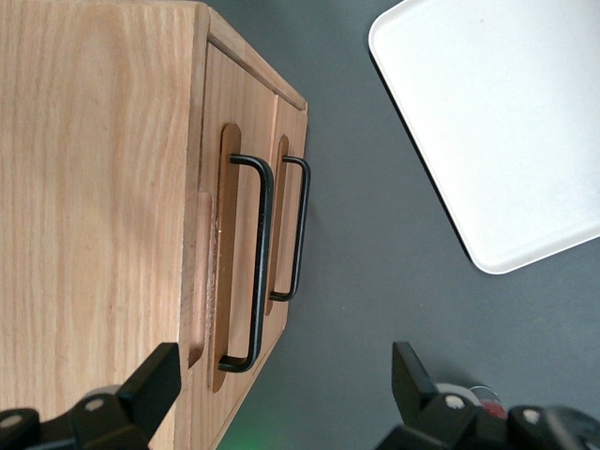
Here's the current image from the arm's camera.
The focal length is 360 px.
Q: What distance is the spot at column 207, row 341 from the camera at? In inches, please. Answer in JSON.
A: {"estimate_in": 10.5}
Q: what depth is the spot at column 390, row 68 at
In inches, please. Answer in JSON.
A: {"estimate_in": 19.2}
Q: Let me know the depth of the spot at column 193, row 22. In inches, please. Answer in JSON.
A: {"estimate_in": 7.6}
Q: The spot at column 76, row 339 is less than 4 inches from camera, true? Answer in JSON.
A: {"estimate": false}
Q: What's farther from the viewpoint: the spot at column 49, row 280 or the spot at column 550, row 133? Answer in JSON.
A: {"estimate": "spot at column 550, row 133"}
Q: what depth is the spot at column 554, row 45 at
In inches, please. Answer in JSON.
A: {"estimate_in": 17.6}
